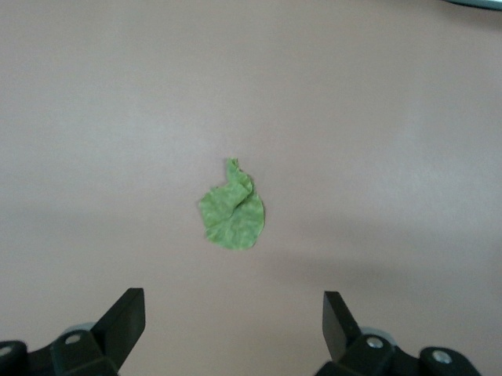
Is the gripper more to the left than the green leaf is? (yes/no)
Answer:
no
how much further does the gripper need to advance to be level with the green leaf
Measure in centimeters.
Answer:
34.2
